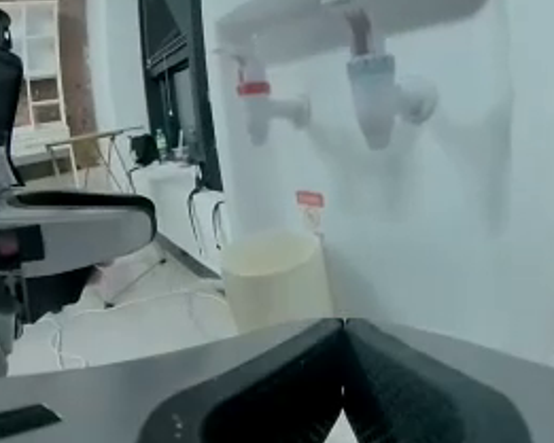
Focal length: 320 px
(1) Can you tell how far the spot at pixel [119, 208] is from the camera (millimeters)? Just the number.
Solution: 192
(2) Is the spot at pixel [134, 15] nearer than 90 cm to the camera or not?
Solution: no
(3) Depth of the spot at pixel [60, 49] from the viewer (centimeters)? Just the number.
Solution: 248.0
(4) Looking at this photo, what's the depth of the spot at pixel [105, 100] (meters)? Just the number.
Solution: 2.269
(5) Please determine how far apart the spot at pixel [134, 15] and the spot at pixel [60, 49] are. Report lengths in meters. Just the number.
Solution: 1.035
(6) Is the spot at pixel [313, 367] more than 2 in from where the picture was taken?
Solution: yes
